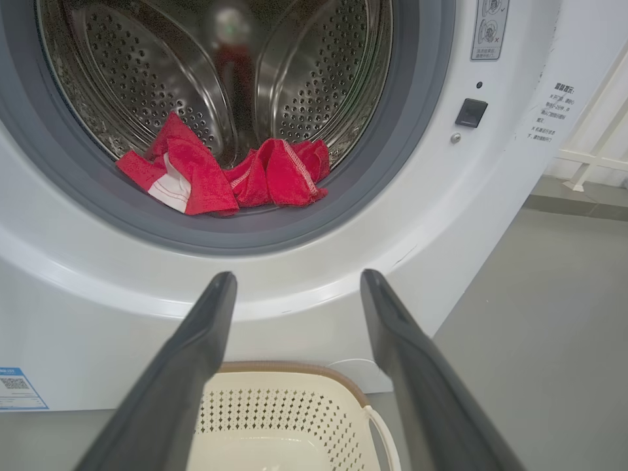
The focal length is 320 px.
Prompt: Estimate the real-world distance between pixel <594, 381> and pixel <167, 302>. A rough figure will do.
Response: Approximately 93cm

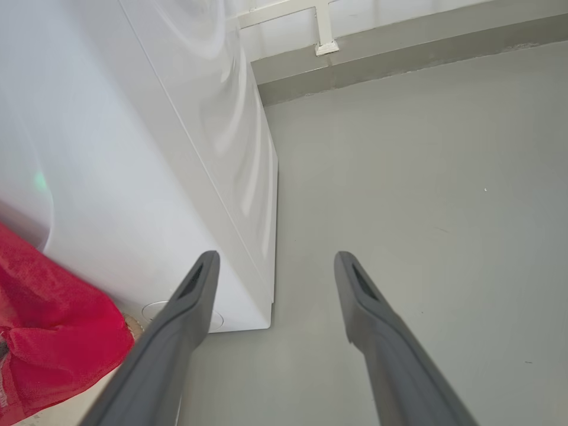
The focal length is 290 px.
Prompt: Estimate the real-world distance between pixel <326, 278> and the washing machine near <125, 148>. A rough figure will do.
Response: Approximately 35cm

